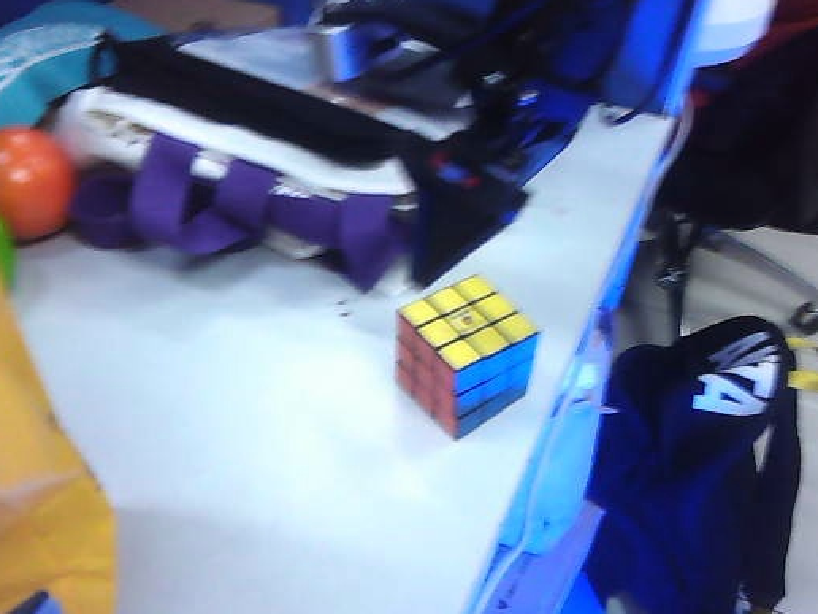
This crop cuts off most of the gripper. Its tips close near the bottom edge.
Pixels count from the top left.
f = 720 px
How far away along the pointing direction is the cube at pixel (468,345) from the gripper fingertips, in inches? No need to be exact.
10 inches along the approach axis.

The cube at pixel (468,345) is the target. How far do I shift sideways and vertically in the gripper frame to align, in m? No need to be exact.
Go 0.04 metres to the right and 0.12 metres down.

